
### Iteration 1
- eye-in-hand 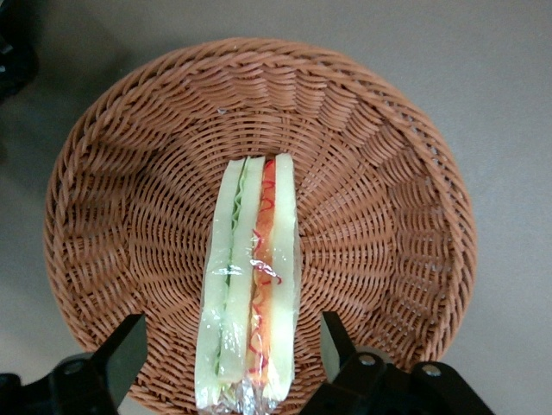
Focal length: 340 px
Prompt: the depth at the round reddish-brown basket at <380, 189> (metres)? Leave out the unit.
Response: 0.249

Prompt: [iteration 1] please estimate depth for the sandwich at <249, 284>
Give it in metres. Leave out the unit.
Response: 0.184


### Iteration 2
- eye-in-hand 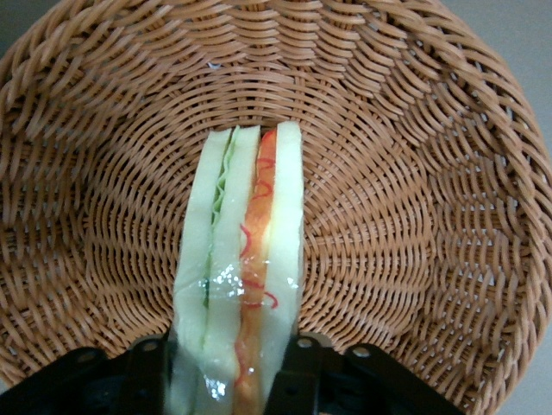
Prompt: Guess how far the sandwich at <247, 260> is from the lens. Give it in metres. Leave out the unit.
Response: 0.131

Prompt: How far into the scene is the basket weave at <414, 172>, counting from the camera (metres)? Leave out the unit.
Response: 0.187

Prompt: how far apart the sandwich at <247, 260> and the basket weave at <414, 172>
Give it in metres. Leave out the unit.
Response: 0.113

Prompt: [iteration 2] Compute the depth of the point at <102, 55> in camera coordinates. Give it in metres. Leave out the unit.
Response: 0.151

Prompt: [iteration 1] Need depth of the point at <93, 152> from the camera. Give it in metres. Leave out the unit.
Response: 0.216

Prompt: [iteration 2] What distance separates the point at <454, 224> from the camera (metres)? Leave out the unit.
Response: 0.187

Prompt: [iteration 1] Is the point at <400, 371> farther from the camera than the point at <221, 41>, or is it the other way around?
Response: point at <221, 41>

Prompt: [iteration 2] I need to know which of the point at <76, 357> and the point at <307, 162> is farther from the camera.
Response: point at <307, 162>

